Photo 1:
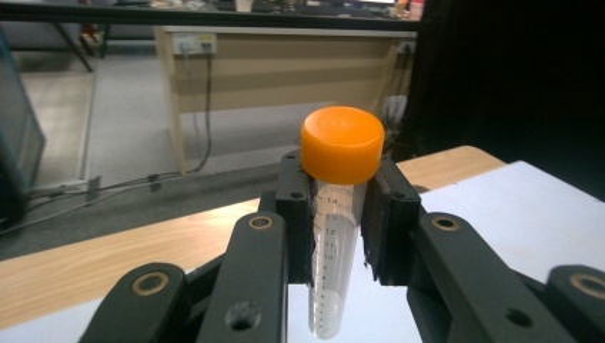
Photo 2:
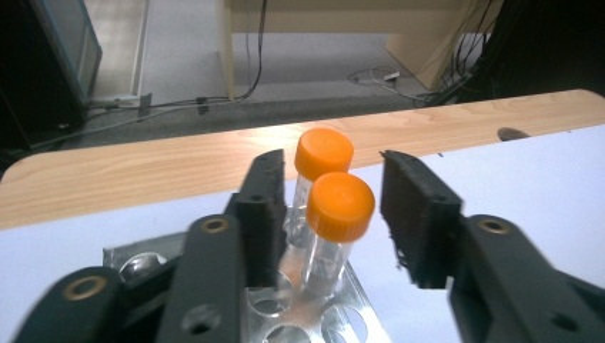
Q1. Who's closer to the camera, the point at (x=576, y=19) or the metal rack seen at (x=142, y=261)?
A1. metal rack seen at (x=142, y=261)

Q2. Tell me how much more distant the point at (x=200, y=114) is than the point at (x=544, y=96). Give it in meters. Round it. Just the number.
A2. 1.0

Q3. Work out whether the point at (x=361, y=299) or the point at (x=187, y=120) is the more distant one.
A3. point at (x=187, y=120)

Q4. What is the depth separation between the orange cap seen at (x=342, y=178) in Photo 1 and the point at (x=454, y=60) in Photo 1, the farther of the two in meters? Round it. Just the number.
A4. 1.2

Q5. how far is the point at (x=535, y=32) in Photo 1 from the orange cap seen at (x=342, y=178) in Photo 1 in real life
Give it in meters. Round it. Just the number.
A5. 1.3

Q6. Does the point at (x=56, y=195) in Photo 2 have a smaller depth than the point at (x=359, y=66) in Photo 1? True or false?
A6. true

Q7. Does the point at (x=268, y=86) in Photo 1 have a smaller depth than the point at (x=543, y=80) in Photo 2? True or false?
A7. false

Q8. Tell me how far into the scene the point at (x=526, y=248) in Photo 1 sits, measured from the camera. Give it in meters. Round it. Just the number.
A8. 0.4

